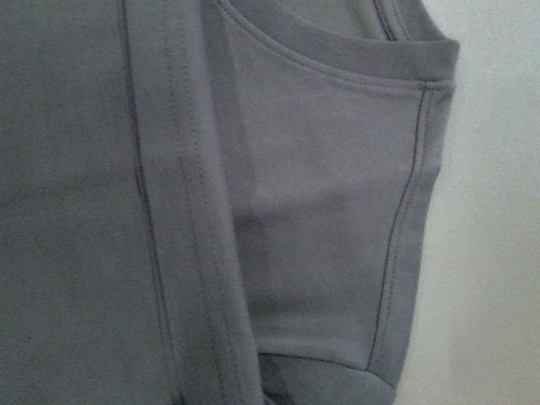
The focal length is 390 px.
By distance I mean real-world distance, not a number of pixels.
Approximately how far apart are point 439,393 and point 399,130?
0.371 feet

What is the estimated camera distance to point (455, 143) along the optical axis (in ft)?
0.583

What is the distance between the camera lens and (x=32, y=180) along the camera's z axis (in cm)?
14.4

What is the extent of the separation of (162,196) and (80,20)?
0.254ft

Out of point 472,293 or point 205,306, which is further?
point 472,293

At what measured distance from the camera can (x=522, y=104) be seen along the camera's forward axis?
18.7cm

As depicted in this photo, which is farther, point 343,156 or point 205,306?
point 343,156

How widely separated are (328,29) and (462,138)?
79 millimetres

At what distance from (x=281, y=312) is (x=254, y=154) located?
6.4 cm

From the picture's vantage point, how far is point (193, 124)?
15.1cm

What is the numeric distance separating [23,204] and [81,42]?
0.218 feet

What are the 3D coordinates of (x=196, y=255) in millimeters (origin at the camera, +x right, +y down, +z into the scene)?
(-28, 20, 146)

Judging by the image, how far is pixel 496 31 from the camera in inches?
7.43

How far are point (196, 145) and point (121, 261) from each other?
0.171ft

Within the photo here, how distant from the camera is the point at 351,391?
6.05 inches

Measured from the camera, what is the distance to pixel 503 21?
0.190 meters

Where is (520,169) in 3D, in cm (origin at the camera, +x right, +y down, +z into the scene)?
(11.6, -1.5, 18.2)

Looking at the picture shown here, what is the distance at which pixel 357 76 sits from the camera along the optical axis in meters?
0.172

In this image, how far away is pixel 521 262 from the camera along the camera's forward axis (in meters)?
0.176

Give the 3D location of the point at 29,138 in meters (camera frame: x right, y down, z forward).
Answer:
(-0.090, -0.023, 0.146)
